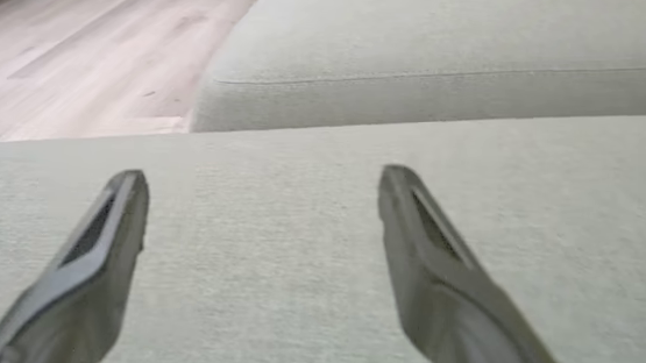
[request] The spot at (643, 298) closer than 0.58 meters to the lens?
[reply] Yes.
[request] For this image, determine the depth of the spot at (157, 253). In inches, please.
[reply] 11.2
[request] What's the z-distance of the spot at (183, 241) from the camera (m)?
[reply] 0.288
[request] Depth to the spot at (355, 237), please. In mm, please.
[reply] 281
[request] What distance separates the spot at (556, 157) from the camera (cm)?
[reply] 34.3
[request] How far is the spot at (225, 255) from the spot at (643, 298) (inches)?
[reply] 6.9
